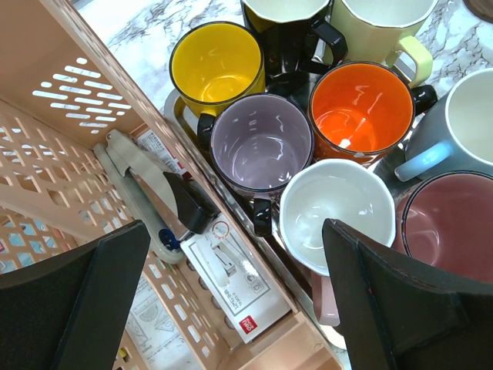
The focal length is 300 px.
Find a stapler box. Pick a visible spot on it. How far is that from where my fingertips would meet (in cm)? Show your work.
Where the fingertips would meet: pixel (234, 226), depth ≈ 14.9 cm
Stapler box: pixel (232, 278), depth ≈ 28.0 cm
Forward = object depth − fingertip depth = 28.0 − 14.9 = 13.1 cm
Right of the fingertips ≈ -0.9 cm
Down from the fingertips ≈ 6.4 cm
Total distance = √(forward² + right² + down²) = √(13.1² + (-0.9)² + 6.4²) = 14.6 cm
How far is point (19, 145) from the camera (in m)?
0.195
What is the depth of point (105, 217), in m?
0.237
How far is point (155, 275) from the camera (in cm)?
25.5
